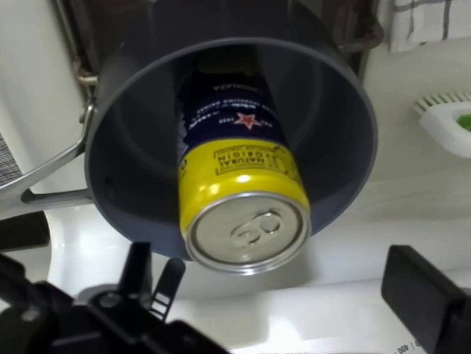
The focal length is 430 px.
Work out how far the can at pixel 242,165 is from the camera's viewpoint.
Approximately 17.0 cm.

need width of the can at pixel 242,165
Around 5.2 cm, I'd say.

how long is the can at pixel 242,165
I'd put the can at pixel 242,165 at 10.1 cm.

